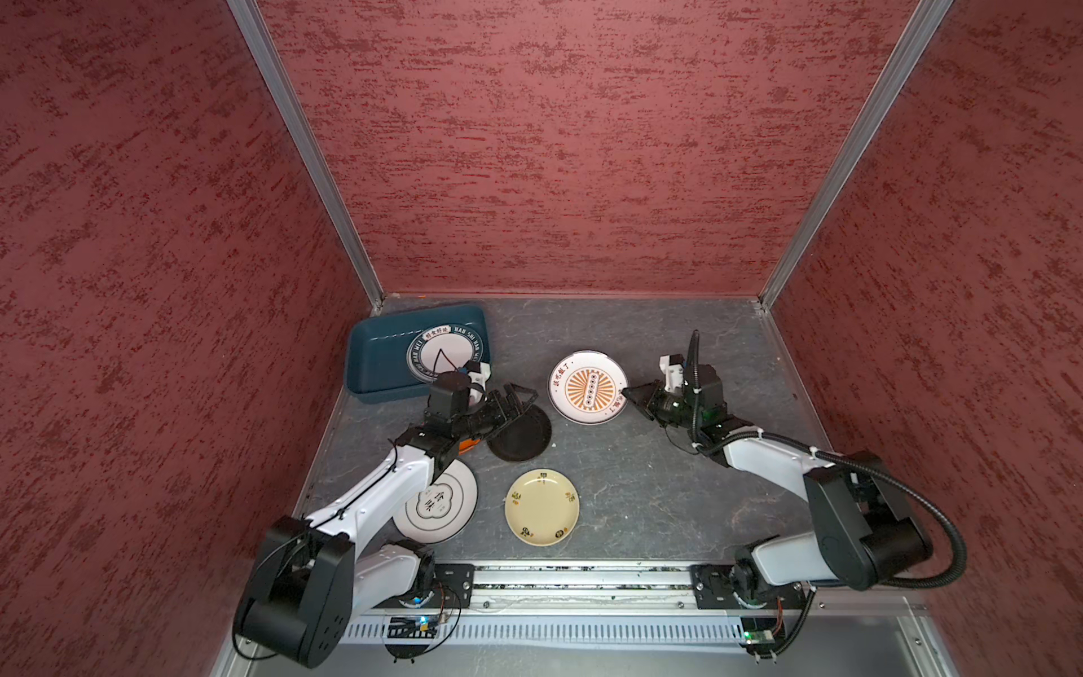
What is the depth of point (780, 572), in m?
0.608
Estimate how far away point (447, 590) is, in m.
0.738
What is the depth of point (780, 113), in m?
0.877
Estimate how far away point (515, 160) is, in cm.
94.4
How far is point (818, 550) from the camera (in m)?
0.487
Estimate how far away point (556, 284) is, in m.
1.252
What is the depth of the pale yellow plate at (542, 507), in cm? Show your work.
Real span ≈ 15.4 cm
Edge pixels: (542, 467), (542, 547)
Span in pixels = 547 - 467 = 80 px
Focal length ≈ 410 px
Distance = focal length × real span / span in pixels = 410 × 15.4 / 80 = 78.9 cm
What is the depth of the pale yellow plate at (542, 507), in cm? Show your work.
Real span ≈ 15.8 cm
Edge pixels: (504, 507), (581, 507)
Span in pixels = 581 - 504 = 77 px
Distance = focal length × real span / span in pixels = 410 × 15.8 / 77 = 84.1 cm
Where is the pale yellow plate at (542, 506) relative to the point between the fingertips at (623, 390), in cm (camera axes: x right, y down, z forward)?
-17.5, 23.3, -5.1
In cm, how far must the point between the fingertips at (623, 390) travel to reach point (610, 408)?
5.0
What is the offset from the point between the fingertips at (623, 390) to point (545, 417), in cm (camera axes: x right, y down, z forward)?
-17.1, 7.3, 7.5
